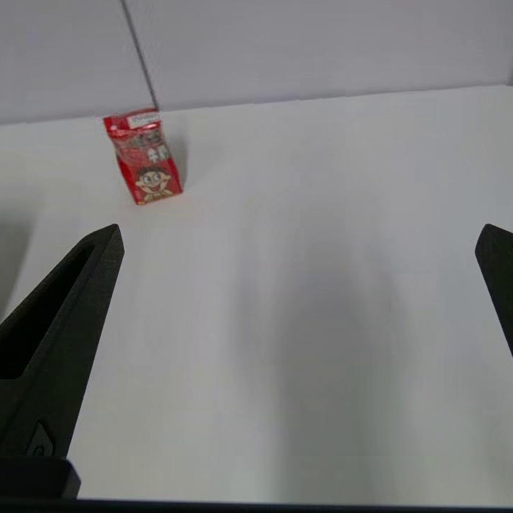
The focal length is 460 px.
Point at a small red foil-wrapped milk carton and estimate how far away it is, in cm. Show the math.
Position in the image: (135, 127)
Edges: (118, 163), (166, 147)
Size in the image = √((166 - 118)² + (163 - 147)²) = 51 px
Real size ≈ 4.5 cm
Depth = focal length × real size / size in the image = 460 × 4.5 / 51 = 40.6 cm
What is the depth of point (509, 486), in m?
0.267
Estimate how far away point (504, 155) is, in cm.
43.8
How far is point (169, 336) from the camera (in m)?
0.350
